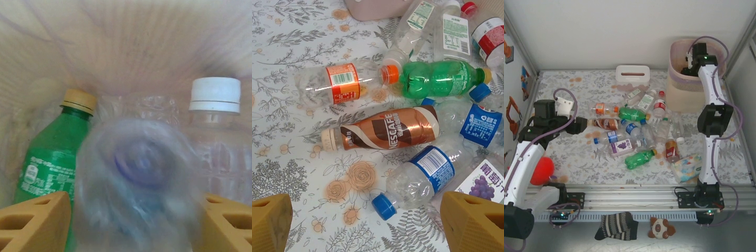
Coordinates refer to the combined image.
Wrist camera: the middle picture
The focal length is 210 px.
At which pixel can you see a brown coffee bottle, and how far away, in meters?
[390,129], 0.280 meters

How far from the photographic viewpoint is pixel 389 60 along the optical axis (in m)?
0.344

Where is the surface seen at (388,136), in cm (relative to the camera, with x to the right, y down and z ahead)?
(1.3, 1.5, 28.1)

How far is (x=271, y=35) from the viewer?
36.4 cm

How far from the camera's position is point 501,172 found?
0.306 metres

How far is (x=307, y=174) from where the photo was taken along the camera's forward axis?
28.8cm

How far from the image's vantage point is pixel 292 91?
331mm

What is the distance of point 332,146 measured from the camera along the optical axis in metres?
0.280

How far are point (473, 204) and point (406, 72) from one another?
0.285 meters

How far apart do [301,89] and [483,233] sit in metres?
0.280

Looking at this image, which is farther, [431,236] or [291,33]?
[291,33]

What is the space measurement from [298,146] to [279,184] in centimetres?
5.9

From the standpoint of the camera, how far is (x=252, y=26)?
362 millimetres

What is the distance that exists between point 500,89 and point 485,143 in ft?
0.598

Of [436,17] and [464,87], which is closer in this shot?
[464,87]

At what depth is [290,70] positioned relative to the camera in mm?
345

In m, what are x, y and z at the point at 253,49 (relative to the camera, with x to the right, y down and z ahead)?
(-0.219, -0.135, 0.345)

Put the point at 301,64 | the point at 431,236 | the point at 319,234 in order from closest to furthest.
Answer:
the point at 319,234
the point at 431,236
the point at 301,64

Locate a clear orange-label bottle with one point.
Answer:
(335, 84)
